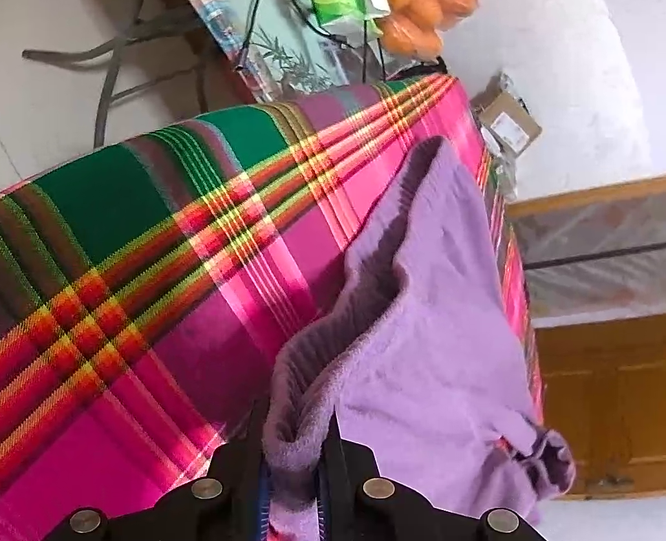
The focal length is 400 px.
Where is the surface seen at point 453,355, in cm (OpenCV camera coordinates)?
(8.6, 5.8, 26.9)

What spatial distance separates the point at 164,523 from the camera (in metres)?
0.060

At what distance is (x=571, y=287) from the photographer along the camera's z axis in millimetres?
1802

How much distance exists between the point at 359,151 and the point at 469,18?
1307 millimetres

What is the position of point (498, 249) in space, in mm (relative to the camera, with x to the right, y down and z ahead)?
(234, -33, 529)

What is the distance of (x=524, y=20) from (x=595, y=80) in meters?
0.319

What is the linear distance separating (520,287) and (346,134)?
514mm

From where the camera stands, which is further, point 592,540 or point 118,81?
point 592,540

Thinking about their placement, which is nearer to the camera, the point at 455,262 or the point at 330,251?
the point at 330,251

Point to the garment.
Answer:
[429,341]

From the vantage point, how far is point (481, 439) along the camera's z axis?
30.4cm

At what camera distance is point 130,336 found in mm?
110

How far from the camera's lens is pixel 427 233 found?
262mm

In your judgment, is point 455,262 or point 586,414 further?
point 586,414

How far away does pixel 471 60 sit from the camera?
1.235 m

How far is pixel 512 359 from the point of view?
349mm

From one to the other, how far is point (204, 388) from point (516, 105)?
1.373m

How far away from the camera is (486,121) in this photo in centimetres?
118.5
